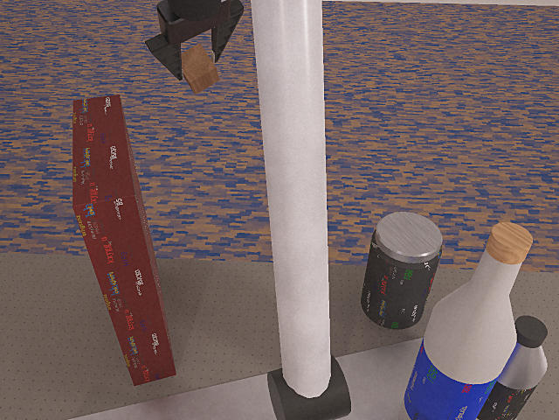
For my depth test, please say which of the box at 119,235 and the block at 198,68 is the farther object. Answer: block
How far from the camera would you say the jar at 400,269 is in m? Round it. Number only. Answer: 0.60
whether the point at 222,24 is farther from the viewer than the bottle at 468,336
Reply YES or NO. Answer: YES
